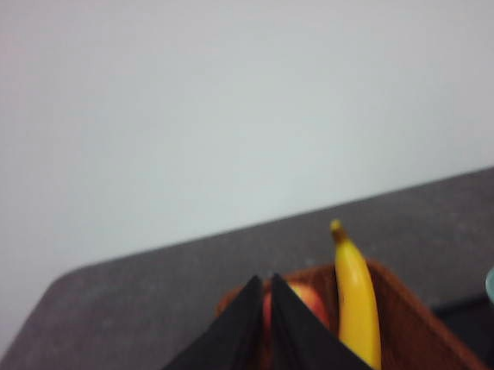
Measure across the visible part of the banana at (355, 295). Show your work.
Actual size: about 3.6 cm
Opposite edges: (339, 297), (374, 294)
Size in the image = sqrt((374 - 339)^2 + (297 - 294)^2) = 35 px
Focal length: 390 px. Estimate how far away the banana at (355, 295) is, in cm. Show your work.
Distance from the camera = focal length * actual size / size in the image = 390 * 3.6 / 35 = 40.1 cm
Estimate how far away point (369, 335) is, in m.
0.359
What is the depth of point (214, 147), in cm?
71.1
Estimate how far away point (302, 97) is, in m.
0.717
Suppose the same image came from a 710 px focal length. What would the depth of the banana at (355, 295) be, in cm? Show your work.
Distance from the camera = focal length * actual size / size in the image = 710 * 3.6 / 35 = 73.0 cm
